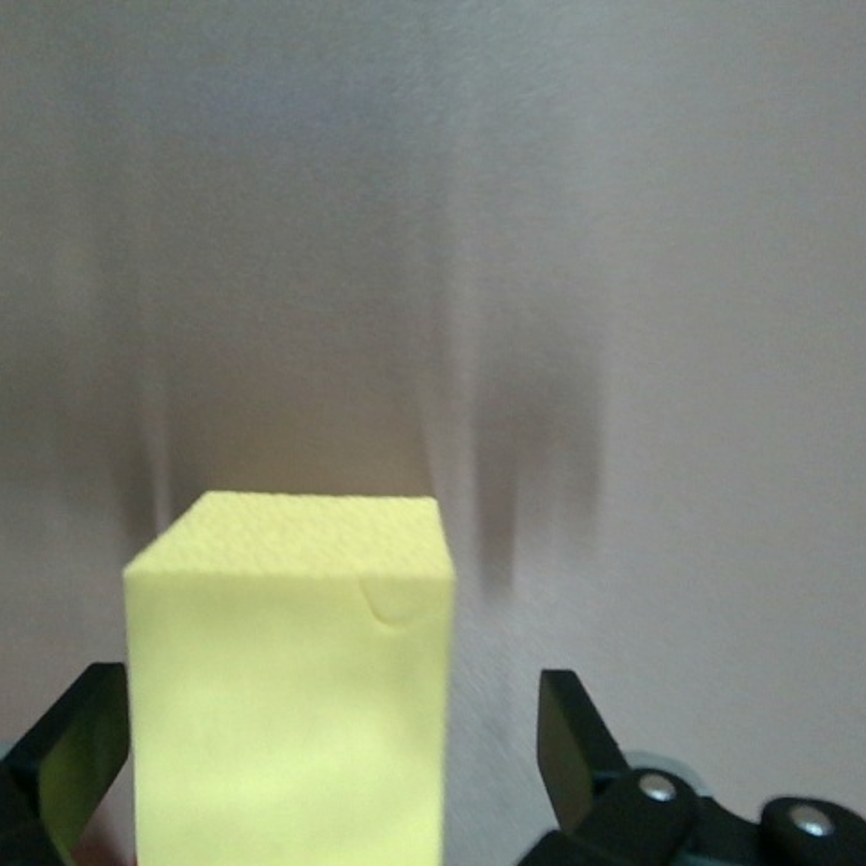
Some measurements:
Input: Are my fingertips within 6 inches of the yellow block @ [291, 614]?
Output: yes
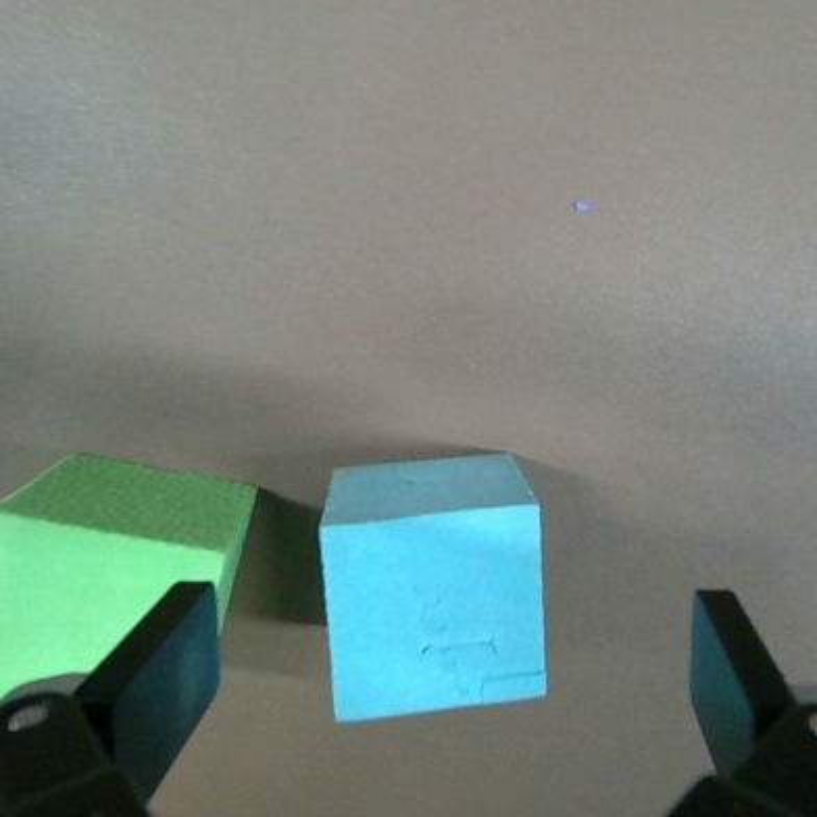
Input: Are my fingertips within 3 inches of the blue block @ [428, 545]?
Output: yes
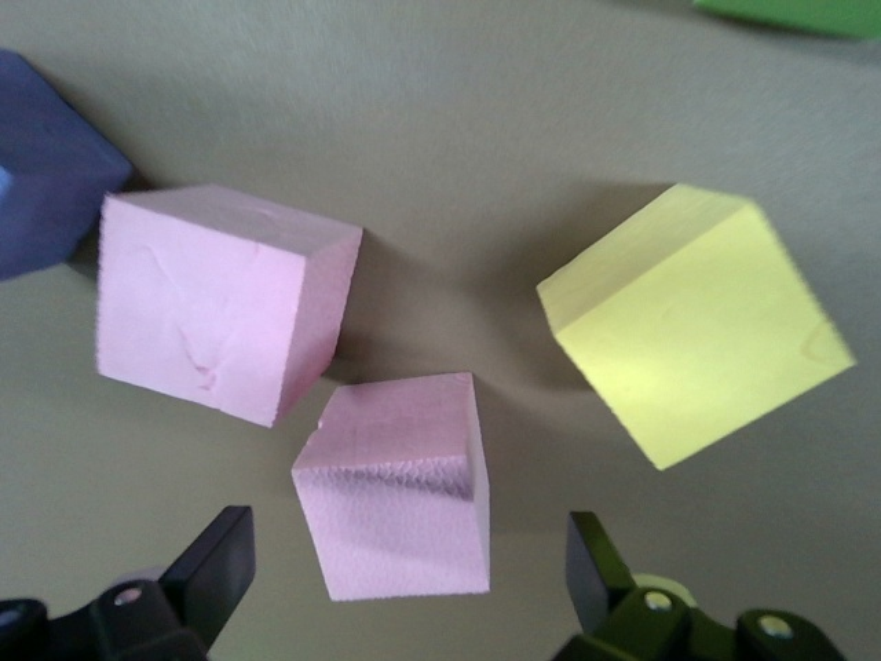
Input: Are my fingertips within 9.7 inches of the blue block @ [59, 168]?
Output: yes
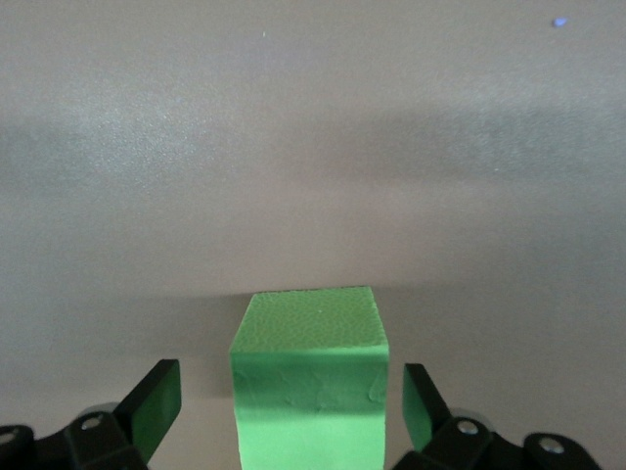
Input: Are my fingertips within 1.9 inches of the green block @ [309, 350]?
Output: yes
